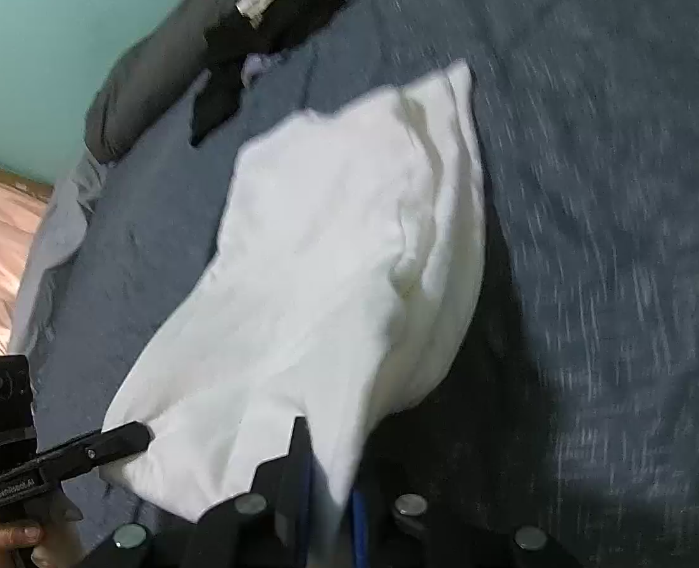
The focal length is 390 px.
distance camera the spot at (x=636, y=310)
13.6 centimetres.
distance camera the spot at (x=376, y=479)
8.0 centimetres.
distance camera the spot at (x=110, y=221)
89.3 centimetres.
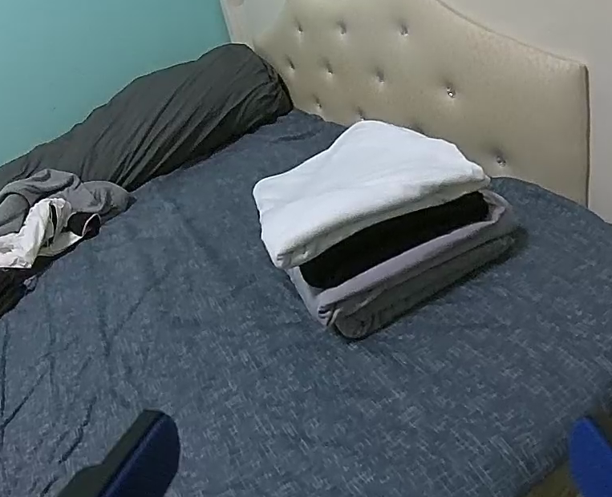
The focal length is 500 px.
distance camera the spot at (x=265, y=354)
59.5 centimetres.
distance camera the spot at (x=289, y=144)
116.9 centimetres.
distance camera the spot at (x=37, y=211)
104.9 centimetres.
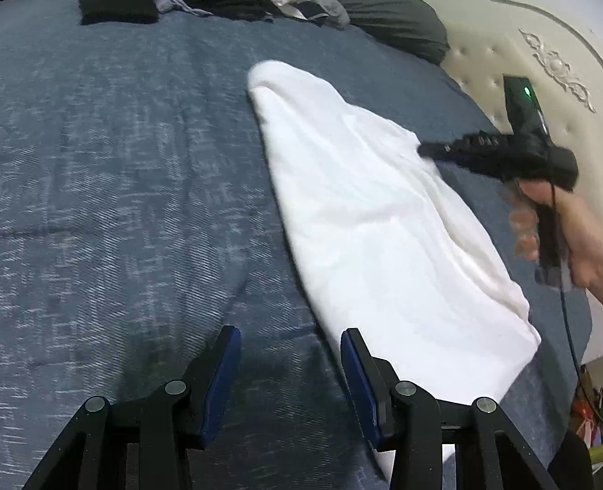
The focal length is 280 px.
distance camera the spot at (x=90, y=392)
8.9 centimetres.
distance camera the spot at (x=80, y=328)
10.1 centimetres.
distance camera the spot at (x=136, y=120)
16.5 centimetres.
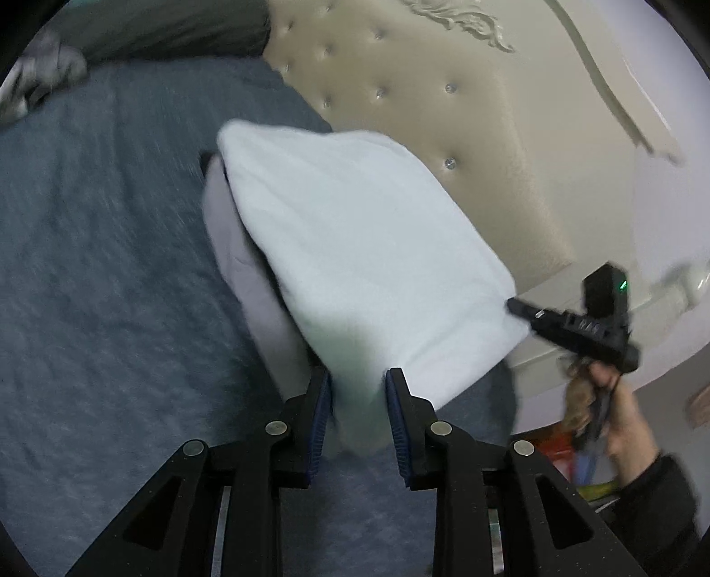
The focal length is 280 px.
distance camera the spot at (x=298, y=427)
6.9 centimetres.
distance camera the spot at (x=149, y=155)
28.2 centimetres.
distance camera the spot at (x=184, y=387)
20.3 centimetres.
